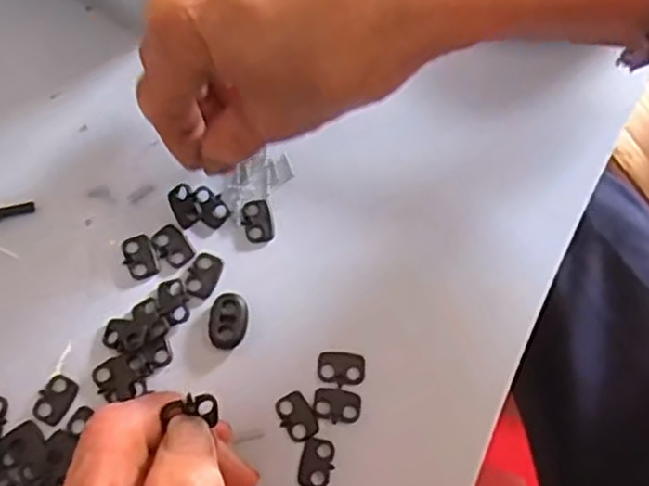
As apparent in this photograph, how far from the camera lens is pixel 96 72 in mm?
324

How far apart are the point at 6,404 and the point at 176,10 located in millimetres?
163

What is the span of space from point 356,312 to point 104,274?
0.104m

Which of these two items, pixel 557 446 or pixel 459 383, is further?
pixel 557 446

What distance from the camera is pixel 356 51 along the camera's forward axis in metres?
0.216

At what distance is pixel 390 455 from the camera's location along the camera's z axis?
0.919 ft

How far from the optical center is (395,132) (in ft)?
1.020

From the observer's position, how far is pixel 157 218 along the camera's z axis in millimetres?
305

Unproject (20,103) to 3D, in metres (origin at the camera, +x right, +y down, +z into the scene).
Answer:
(-0.133, -0.061, 0.320)

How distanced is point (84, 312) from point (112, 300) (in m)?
0.012

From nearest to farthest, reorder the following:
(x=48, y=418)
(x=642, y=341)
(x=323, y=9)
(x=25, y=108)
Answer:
1. (x=323, y=9)
2. (x=48, y=418)
3. (x=25, y=108)
4. (x=642, y=341)

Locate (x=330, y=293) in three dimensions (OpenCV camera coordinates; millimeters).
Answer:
(3, 21, 299)

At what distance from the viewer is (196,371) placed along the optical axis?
0.287 metres

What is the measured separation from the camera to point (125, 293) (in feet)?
0.971

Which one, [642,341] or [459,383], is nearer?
[459,383]

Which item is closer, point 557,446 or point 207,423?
point 207,423

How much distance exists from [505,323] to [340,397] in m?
0.073

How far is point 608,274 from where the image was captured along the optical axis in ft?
1.674

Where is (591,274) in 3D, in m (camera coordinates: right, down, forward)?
(0.186, 0.022, 0.515)

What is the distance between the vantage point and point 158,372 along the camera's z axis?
286 millimetres

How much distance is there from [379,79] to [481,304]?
117 millimetres

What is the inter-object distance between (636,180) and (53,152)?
45.8 centimetres

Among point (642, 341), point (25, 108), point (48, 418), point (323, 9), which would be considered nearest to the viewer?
point (323, 9)
